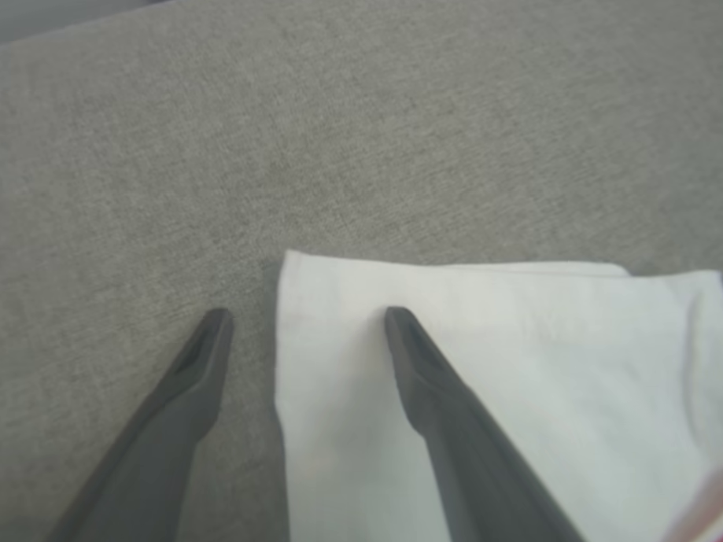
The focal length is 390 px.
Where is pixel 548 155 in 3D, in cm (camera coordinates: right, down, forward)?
(6.7, -4.2, 14.9)

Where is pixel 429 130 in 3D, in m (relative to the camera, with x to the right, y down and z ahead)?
(0.022, -0.047, 0.135)

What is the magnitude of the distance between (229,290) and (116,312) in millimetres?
28

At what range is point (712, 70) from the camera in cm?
21.1

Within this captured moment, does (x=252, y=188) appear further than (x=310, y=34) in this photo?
No

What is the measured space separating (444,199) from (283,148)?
5.4 cm

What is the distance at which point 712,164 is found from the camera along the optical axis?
182 millimetres

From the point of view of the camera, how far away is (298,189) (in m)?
0.113

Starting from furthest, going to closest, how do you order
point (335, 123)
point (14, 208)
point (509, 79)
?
point (509, 79) → point (335, 123) → point (14, 208)

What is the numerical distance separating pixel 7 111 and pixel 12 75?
0.012m

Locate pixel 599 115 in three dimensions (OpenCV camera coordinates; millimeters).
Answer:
(94, -62, 164)

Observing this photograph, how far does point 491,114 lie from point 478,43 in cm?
3.2

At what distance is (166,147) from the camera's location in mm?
103

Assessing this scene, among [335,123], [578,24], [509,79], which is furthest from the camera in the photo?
[578,24]

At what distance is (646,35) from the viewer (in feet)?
0.651

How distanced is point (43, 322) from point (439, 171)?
12.2 centimetres

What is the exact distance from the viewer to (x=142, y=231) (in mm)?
95

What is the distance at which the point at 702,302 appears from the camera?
0.493 feet

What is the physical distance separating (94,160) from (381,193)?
82 millimetres

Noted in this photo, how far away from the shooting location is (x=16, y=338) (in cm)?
8.0

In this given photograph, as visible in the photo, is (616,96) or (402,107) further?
(616,96)

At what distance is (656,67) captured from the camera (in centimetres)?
19.1

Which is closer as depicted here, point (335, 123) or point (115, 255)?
point (115, 255)
